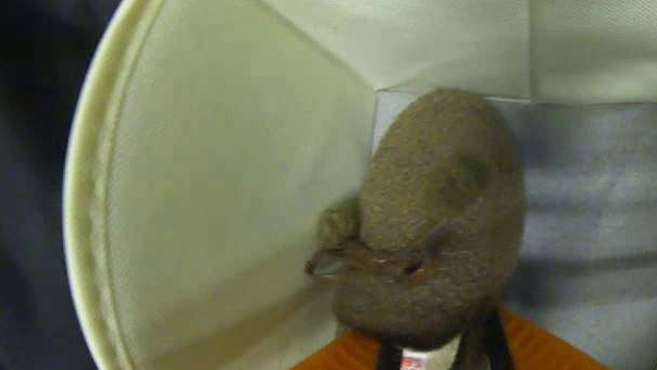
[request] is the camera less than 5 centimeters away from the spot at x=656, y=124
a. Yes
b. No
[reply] b.
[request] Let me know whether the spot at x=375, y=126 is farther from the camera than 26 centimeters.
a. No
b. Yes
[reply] a.
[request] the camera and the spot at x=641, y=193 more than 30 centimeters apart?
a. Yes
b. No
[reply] b.
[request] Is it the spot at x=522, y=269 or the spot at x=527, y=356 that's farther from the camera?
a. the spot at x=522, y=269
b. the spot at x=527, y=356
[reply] a.
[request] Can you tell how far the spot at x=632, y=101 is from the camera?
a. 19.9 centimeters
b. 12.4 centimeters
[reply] b.
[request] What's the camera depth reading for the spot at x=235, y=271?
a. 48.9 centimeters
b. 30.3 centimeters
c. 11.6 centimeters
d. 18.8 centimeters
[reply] c.
